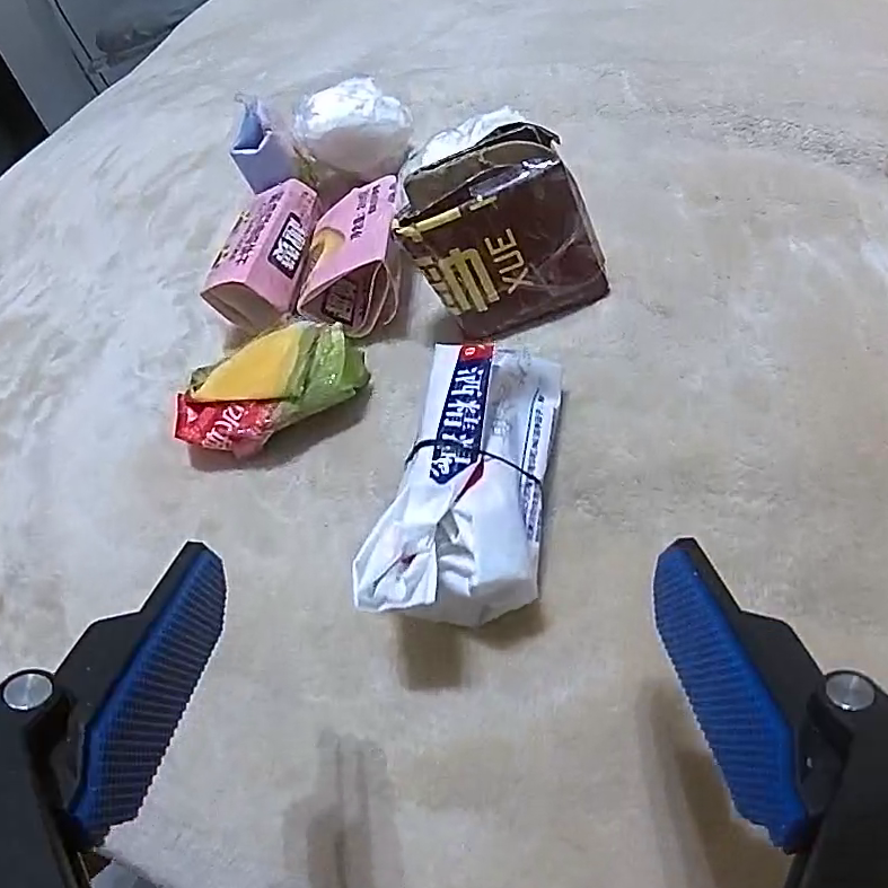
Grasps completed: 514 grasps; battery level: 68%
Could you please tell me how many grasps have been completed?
514 grasps
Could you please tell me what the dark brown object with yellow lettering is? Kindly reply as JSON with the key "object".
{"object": "box"}
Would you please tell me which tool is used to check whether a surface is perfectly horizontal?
A spirit level
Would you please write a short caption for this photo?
Gripper facing assorted packaging on plush fabric
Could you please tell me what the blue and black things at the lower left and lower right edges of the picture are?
Gripper jaws
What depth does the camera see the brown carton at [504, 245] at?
0.212 m, roughly.
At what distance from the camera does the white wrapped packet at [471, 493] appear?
The white wrapped packet at [471, 493] sits about 0.162 m away.
